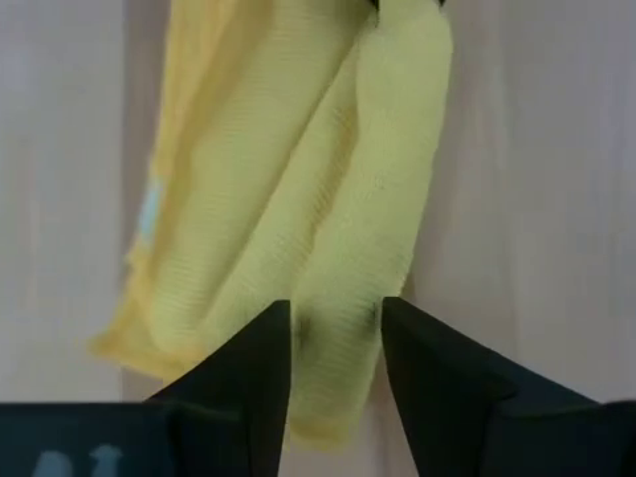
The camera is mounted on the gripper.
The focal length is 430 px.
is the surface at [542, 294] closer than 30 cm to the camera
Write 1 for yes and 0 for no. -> 1
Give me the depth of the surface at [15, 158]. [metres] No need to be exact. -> Around 0.17 m.
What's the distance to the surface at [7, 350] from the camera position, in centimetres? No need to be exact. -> Somewhere near 16 cm.
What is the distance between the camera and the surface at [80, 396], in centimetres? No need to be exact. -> Somewhere near 15 cm.
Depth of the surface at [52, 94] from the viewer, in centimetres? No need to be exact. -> Close to 17 cm.
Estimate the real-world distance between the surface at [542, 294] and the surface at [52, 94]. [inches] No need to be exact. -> I get 8 in.
